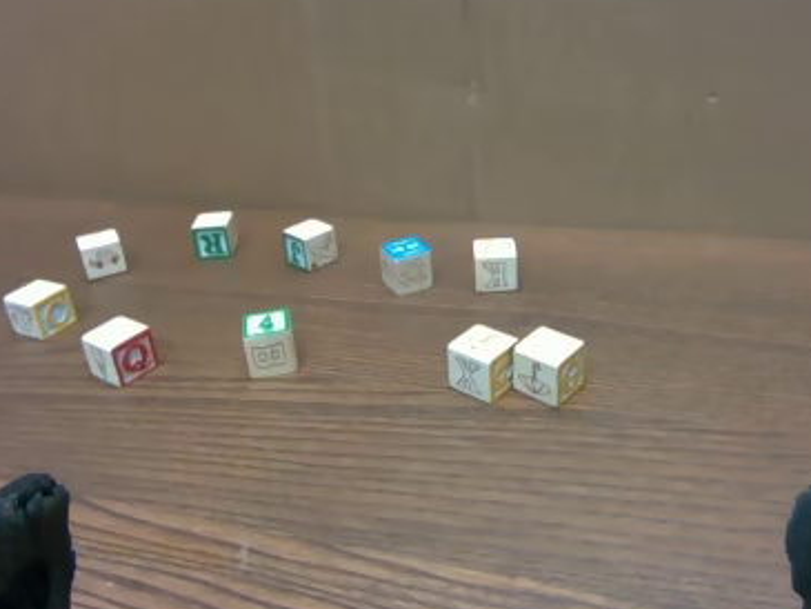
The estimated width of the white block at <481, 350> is 4.0 cm.
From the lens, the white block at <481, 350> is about 40.8 cm away.
